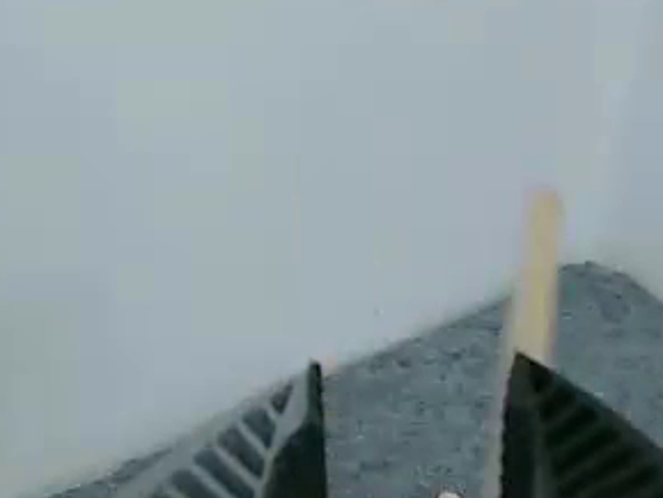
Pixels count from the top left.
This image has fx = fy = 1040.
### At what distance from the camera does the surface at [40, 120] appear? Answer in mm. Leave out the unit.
419

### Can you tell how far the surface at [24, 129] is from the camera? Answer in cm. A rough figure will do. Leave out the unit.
42

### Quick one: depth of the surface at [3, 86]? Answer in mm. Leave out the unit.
401

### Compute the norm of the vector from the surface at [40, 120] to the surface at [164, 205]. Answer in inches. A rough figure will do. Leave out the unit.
3

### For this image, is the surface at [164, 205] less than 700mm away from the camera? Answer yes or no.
Yes

